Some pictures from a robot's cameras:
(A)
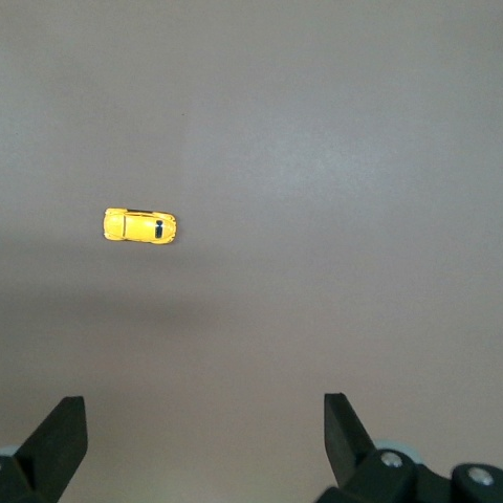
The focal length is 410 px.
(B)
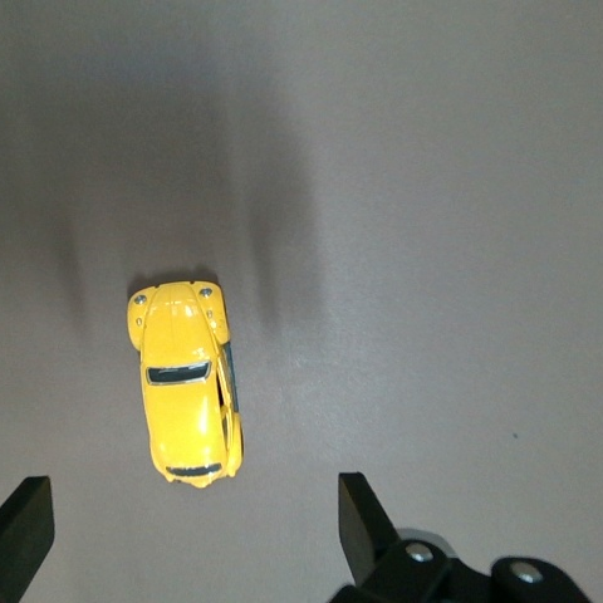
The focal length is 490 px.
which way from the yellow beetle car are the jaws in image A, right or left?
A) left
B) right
B

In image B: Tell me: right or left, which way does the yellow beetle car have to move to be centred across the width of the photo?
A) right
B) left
A

